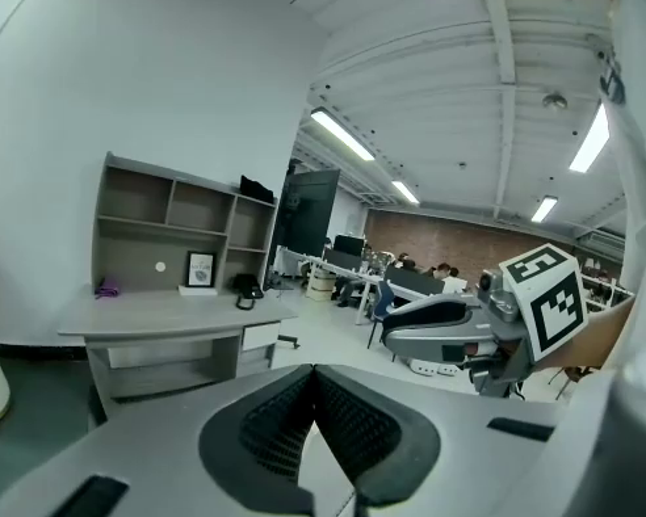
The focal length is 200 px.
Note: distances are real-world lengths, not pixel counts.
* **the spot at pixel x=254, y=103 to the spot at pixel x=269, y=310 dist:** 122.3 cm.
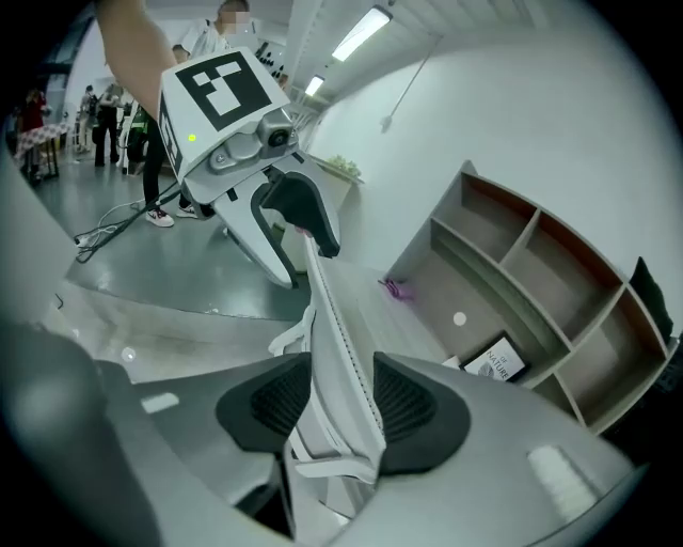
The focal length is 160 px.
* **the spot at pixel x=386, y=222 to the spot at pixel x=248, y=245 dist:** 94.3 cm.
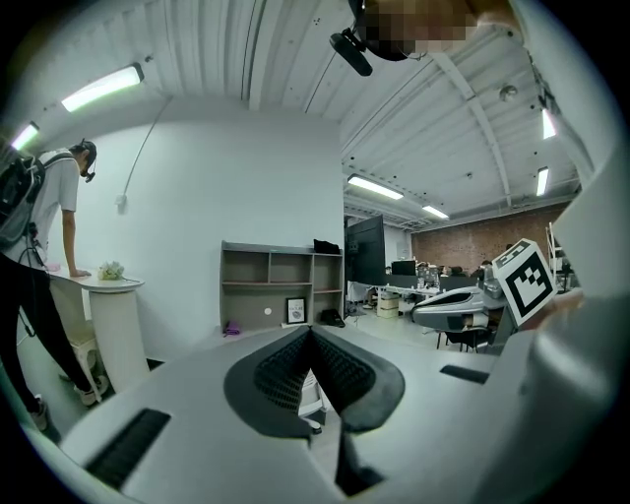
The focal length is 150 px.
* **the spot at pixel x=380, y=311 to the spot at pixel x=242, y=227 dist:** 348.9 cm.
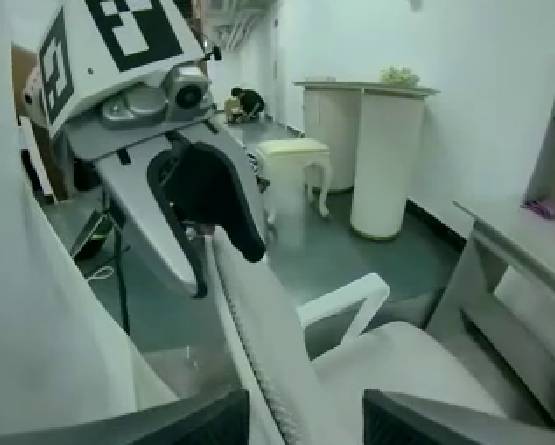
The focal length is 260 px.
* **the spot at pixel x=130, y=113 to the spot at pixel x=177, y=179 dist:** 7.6 cm.
